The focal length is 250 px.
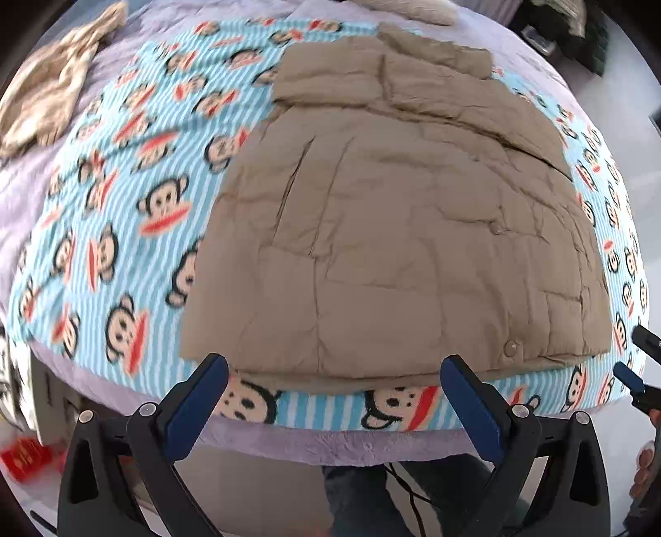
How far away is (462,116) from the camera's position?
273 mm

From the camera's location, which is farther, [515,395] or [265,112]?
[265,112]

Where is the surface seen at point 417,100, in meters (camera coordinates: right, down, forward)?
(0.118, -0.251, 0.274)

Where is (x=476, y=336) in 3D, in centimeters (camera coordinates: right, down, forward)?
(12.3, 4.7, 19.0)

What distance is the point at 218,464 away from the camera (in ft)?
2.15

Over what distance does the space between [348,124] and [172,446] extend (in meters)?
0.32

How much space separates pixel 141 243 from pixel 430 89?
435 mm

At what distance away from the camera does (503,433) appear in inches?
2.07

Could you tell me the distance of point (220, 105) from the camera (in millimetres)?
282

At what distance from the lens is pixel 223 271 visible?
19.7 cm

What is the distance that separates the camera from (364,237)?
21.5 cm

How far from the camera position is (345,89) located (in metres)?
0.27

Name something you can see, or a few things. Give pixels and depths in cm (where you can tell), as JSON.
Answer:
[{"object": "beige striped garment", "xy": [53, 82]}, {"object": "lilac sheet", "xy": [313, 442], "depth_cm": 19.9}, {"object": "blue striped monkey-print blanket", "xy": [124, 214], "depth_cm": 22.9}, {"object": "tan quilted puffer jacket", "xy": [413, 214], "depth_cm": 22.1}]

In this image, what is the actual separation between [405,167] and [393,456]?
0.968ft

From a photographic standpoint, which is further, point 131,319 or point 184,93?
point 184,93

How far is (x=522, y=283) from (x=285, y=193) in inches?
9.91

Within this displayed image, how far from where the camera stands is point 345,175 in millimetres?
232

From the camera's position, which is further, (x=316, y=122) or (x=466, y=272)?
(x=316, y=122)
